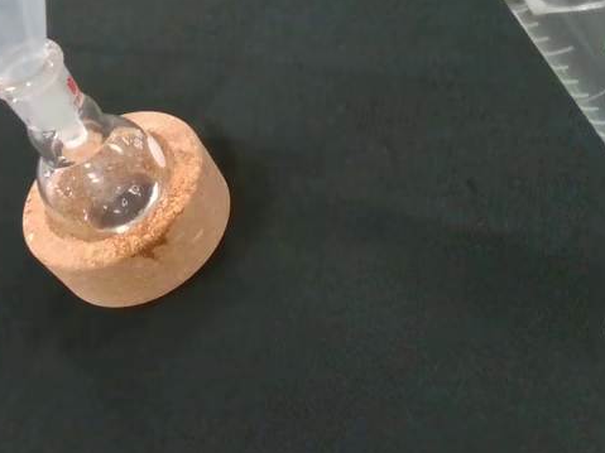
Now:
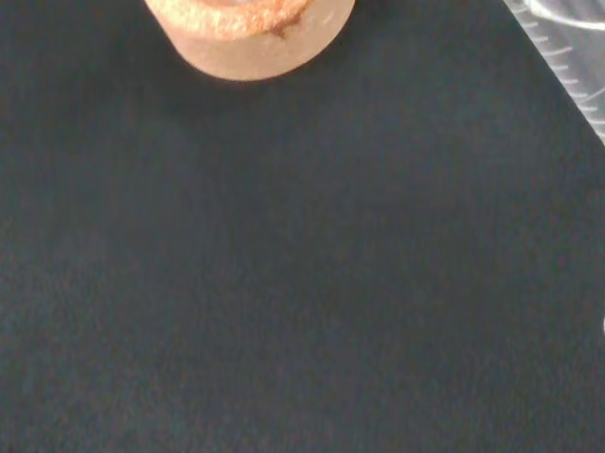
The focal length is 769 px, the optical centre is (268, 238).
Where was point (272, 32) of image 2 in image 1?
[140, 254]
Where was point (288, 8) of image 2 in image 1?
[152, 230]
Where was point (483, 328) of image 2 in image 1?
out of view
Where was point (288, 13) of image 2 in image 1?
[153, 235]
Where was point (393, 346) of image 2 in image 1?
out of view
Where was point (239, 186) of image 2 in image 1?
[126, 408]
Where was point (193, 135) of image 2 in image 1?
[84, 366]
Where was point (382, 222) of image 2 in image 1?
[265, 421]
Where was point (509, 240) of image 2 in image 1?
[390, 418]
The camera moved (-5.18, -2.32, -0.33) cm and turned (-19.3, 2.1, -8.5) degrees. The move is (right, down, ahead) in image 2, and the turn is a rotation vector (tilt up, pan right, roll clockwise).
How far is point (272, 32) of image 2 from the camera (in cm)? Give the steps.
In image 1: (140, 254)
Lens distortion: small
Corrected for the turn = (140, 254) rotated by (19.3, -2.1, 8.5) degrees = (122, -37)
Shift in x = 122 − 272 = -150 px
Pixels from centre = 122 − 268 = -146 px
Depth = (focal length × move right − pixels from centre × move ahead) / shift = (769 × (-5.18) − (-146) × (-0.33)) / (-150) = (-3983.42 − 48.18) / (-150) = -4031.6 / (-150) = 26.9 cm
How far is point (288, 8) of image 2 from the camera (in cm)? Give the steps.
In image 1: (152, 230)
Lens distortion: small
Corrected for the turn = (152, 230) rotated by (19.3, -2.1, 8.5) degrees = (137, -62)
Shift in x = 137 − 288 = -151 px
Pixels from centre = 137 − 268 = -131 px
Depth = (focal length × move right − pixels from centre × move ahead) / shift = (769 × (-5.18) − (-131) × (-0.33)) / (-151) = (-3983.42 − 43.23) / (-151) = -4026.65 / (-151) = 26.7 cm
